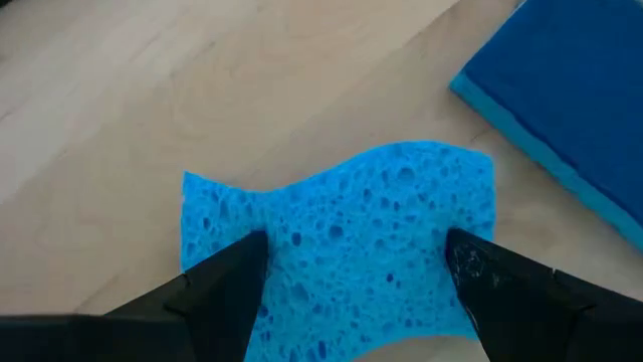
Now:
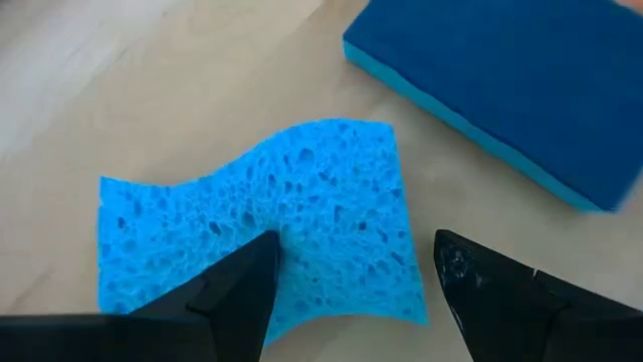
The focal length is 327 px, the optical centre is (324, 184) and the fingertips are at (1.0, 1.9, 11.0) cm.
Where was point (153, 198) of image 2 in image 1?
[239, 201]
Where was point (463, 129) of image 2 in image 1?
[562, 175]
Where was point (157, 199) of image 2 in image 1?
[243, 203]
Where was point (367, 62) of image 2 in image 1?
[479, 98]
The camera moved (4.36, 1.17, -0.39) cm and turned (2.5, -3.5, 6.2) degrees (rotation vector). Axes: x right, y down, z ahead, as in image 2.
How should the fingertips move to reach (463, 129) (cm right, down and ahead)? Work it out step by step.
Match in image 1: (562, 175)
Lens distortion: small
Corrected for the turn = (562, 175) rotated by (-2.5, 3.5, -6.2) degrees = (592, 161)
Shift in x = 592 - 463 = 129 px
Pixels from centre = 592 - 324 = 268 px
Depth = (focal length × move right - pixels from centre × move ahead) / shift = (327 × 4.36 - 268 × (-0.39)) / 129 = (1425.72 - (-104.52)) / 129 = 1530.24 / 129 = 11.9 cm
Right of the camera = (x - centre x) × depth / focal length = (463 - 324) × 11.9 / 327 = 5.1 cm
Down from the camera = (y - centre y) × depth / focal length = (129 - 184) × 11.9 / 327 = -2.0 cm
Offset = (right, down, depth) - fingertips = (5.1, -2.0, 11.9) - (1.0, 1.9, 11.0) = (4.1, -3.9, 0.9) cm
Would the fingertips close on that exact spot? no
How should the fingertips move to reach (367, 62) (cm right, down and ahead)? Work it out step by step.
Match in image 1: (479, 98)
Lens distortion: small
Corrected for the turn = (479, 98) rotated by (-2.5, 3.5, -6.2) degrees = (492, 93)
Shift in x = 492 - 367 = 125 px
Pixels from centre = 492 - 324 = 168 px
Depth = (focal length × move right - pixels from centre × move ahead) / shift = (327 × 4.36 - 168 × (-0.39)) / 125 = (1425.72 - (-65.52)) / 125 = 1491.24 / 125 = 11.9 cm
Right of the camera = (x - centre x) × depth / focal length = (367 - 324) × 11.9 / 327 = 1.6 cm
Down from the camera = (y - centre y) × depth / focal length = (62 - 184) × 11.9 / 327 = -4.4 cm
Offset = (right, down, depth) - fingertips = (1.6, -4.4, 11.9) - (1.0, 1.9, 11.0) = (0.6, -6.3, 0.9) cm
Would the fingertips close on that exact spot? no
